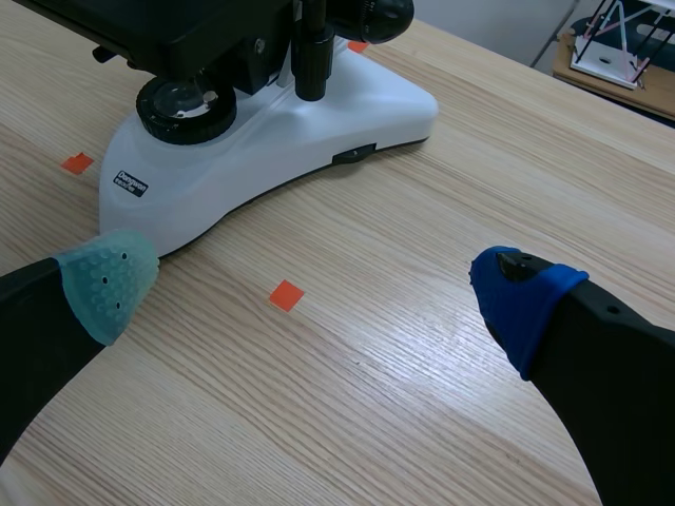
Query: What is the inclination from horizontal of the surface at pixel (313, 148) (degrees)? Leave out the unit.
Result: 84
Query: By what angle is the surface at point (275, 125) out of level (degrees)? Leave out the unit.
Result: 35
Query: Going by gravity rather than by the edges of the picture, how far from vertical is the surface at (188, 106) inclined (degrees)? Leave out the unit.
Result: 78
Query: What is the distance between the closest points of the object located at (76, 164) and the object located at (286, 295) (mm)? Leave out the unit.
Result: 195
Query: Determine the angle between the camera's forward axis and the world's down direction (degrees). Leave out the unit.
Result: 30
